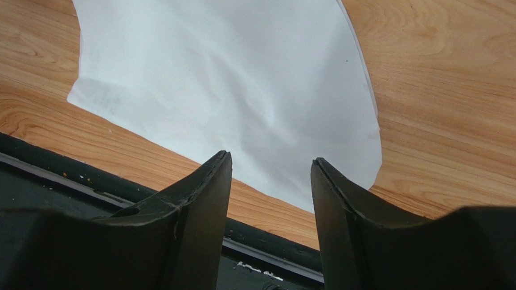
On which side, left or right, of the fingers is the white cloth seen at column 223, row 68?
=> Left.
